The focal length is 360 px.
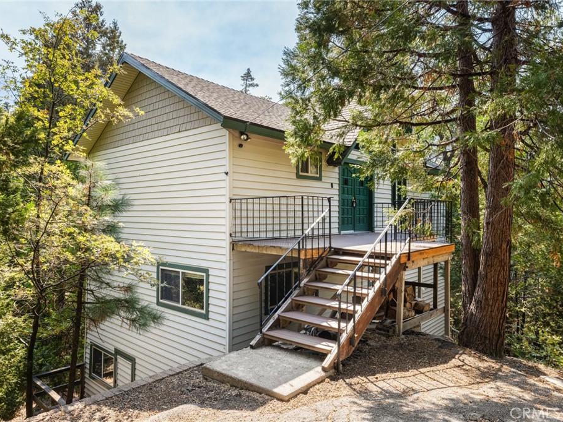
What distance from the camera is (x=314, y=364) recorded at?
199 inches

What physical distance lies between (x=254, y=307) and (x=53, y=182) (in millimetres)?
4514

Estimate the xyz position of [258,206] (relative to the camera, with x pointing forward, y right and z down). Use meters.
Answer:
(7.88, -0.50, -0.10)

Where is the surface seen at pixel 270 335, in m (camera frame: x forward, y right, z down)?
(5.72, -0.17, 1.95)

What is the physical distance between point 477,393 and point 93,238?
5.93m

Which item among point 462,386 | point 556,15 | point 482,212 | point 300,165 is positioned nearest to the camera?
point 462,386

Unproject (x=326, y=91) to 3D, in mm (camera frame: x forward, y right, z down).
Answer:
(6230, 762, -2052)

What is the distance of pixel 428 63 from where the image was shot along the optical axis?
6634mm

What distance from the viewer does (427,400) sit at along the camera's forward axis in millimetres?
4164

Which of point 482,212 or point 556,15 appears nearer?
point 556,15

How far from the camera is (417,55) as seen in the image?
628 cm

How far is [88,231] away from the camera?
627 centimetres

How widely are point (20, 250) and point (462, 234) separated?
775 centimetres

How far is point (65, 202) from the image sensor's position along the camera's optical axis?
5.80 m

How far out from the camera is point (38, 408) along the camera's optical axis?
1139 centimetres

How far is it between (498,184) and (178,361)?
7.45 metres

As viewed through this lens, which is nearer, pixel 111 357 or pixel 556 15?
pixel 556 15

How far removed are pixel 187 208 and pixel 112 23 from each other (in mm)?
17330

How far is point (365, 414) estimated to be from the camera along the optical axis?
12.1 feet

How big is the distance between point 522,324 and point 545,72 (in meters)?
11.5

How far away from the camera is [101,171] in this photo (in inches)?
263

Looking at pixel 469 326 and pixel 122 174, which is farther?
pixel 122 174

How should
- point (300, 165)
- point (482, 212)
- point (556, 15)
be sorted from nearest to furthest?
point (556, 15), point (300, 165), point (482, 212)
